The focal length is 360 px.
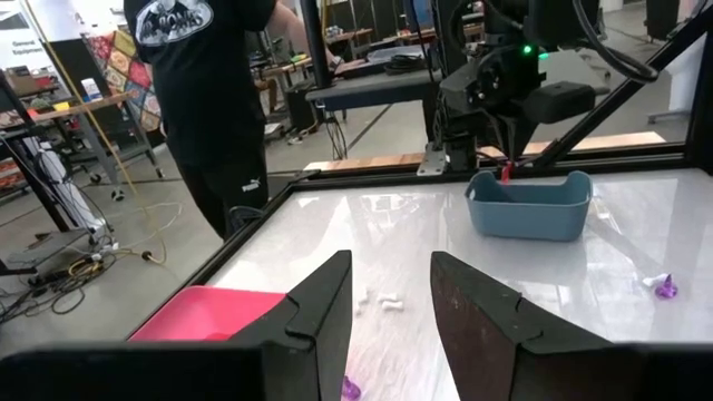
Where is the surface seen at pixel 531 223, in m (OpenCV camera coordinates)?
(0.220, 0.025, 0.460)

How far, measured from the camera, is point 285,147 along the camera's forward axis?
4177 mm

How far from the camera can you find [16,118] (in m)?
2.543

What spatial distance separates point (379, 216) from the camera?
0.623m

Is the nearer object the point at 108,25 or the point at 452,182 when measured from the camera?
the point at 452,182

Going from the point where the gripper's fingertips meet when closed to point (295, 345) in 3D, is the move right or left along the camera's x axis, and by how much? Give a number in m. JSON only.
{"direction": "left", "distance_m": 0.020}

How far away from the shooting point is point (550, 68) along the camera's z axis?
1062mm

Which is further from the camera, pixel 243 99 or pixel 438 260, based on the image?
pixel 243 99

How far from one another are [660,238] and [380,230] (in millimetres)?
362

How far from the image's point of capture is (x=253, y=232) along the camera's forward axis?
66.2cm

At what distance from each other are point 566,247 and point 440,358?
0.229 m

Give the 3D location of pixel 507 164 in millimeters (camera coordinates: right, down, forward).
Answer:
(269, -72, 655)

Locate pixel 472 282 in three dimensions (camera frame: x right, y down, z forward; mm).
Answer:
(26, 18, 83)

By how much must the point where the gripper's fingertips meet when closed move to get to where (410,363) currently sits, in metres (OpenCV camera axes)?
(0.039, 0.137, 0.240)

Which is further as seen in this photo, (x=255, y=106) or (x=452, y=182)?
(x=255, y=106)

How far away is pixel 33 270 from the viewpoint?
2452 mm

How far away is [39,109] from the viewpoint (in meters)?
3.302

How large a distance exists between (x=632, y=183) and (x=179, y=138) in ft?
4.043

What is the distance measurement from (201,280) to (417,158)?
493mm

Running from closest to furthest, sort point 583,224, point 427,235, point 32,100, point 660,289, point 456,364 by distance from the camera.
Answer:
1. point 456,364
2. point 660,289
3. point 583,224
4. point 427,235
5. point 32,100

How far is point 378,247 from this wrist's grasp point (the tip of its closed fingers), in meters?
0.434

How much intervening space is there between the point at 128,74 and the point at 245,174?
5.094 metres

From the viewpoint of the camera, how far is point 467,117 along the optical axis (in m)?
0.625

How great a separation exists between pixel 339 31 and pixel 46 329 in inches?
178.82

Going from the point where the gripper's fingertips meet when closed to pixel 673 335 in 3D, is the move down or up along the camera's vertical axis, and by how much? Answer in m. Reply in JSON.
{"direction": "down", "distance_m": 0.098}

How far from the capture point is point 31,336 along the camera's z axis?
1990 millimetres

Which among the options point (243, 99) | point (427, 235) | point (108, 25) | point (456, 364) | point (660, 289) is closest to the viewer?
point (456, 364)
